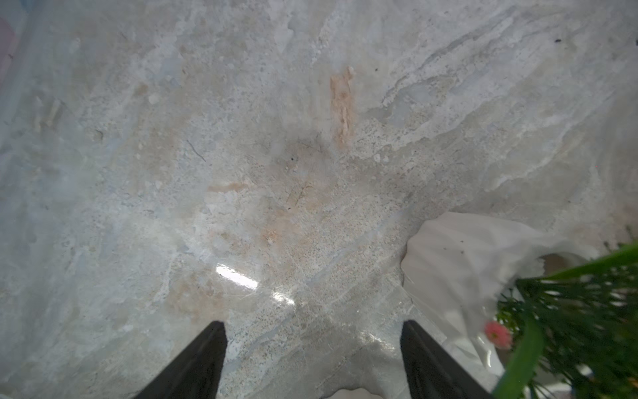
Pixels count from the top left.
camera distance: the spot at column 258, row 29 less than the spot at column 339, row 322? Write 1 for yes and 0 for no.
1

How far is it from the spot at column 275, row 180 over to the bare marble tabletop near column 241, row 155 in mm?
31

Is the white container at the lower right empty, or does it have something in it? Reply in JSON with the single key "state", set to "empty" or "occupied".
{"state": "occupied"}

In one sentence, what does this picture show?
A wrist or gripper camera looks down on a grey, marble-patterned surface with two dark gripper fingers at the bottom edge and a white pot holding green foliage and a pinkish-red bloom at the lower right.

